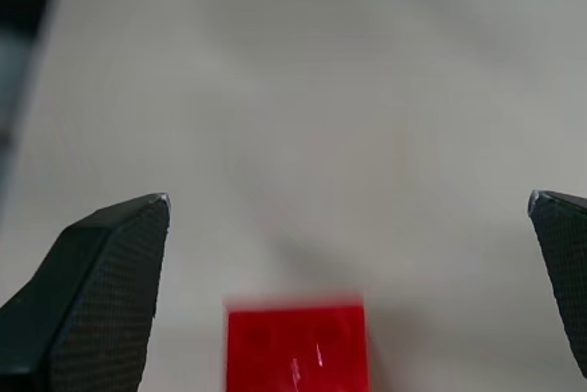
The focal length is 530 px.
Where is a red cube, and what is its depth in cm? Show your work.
Location: (297, 389)
Opposite edges: (226, 381), (367, 377)
Apparent size = √((367 − 226)² + (381 − 377)²) = 141 px
Actual size ≈ 2.7 cm
Distance = focal length × actual size / apparent size = 530 × 2.7 / 141 = 10.1 cm
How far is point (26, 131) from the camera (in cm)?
17.8
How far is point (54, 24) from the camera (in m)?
0.198
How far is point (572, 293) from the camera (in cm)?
8.8
